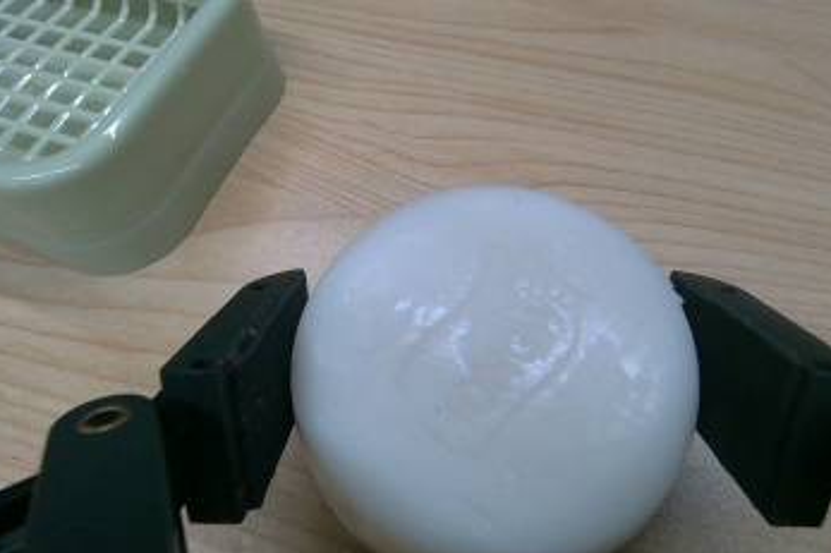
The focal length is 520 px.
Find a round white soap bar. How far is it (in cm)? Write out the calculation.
Location: (494, 372)
Endpoints: (293, 384), (695, 376)
Apparent size = √((695 - 293)² + (384 - 376)²) = 402 px
Physical size ≈ 5.9 cm
Depth = focal length · physical size / apparent size = 520 · 5.9 / 402 = 7.6 cm
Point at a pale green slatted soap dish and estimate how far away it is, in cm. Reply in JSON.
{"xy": [89, 70], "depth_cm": 14.2}
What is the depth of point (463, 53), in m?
0.16
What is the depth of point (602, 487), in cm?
6.7
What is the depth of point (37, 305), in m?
0.12
